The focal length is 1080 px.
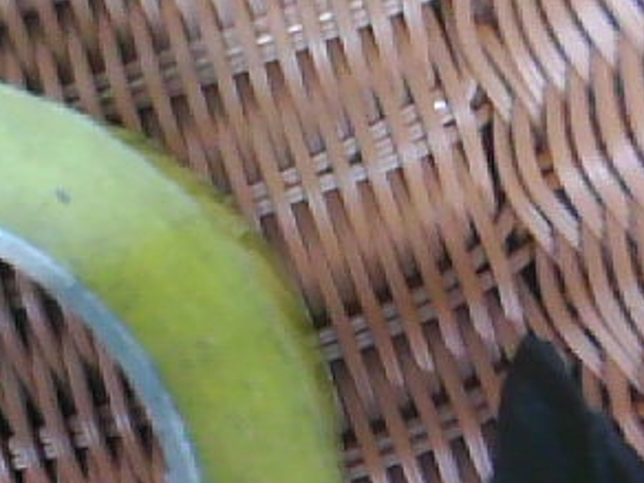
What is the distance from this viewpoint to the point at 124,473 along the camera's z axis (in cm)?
17.3

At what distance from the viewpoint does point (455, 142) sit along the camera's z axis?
17.2 cm

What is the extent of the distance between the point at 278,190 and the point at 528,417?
69 mm

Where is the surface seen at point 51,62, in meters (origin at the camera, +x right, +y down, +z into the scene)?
(-0.044, -0.029, 0.172)

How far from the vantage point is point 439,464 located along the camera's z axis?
0.563 ft

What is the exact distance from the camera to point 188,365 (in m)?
0.119

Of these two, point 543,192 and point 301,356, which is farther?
point 543,192

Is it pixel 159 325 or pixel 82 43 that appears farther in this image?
pixel 82 43

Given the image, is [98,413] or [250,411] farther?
[98,413]

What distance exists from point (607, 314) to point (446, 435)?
0.105 feet

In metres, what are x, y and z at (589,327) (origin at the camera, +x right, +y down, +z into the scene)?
(0.039, 0.013, 0.162)

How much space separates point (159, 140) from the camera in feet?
0.572

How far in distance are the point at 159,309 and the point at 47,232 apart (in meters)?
0.015

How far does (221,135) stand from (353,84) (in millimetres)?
23

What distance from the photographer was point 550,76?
15.5 centimetres

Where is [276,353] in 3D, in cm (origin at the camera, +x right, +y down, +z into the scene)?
(-0.5, 1.2, 11.9)

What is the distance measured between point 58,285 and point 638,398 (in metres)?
0.087

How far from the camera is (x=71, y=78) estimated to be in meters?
0.175

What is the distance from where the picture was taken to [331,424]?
13.5 centimetres

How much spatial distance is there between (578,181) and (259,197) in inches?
1.94

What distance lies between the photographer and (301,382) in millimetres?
120
